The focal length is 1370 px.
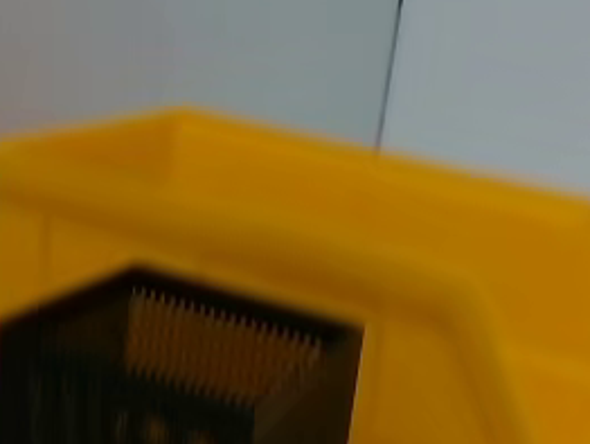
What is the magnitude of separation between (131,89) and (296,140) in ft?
0.381

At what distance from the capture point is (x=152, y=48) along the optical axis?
0.640m

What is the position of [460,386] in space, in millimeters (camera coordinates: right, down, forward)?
(46, 46, 400)

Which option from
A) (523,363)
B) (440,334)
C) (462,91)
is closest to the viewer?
(440,334)

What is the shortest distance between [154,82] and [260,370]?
0.963 ft

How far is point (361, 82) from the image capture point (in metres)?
0.853

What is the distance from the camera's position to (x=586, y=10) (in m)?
0.824

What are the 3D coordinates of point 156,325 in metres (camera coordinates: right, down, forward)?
(-0.039, 0.030, 0.391)

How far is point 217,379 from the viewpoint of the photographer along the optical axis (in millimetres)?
386

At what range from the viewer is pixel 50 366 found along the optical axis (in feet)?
1.062

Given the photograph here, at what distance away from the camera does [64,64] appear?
58.3 centimetres

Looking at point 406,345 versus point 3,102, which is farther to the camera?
point 3,102

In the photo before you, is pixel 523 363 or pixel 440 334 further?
pixel 523 363

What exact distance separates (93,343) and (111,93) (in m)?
0.262

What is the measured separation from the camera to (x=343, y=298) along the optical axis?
0.409 meters

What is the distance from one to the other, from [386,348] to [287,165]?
6.21 inches

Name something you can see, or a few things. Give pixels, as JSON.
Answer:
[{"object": "bin", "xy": [372, 321]}]

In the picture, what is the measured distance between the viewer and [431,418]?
1.335ft
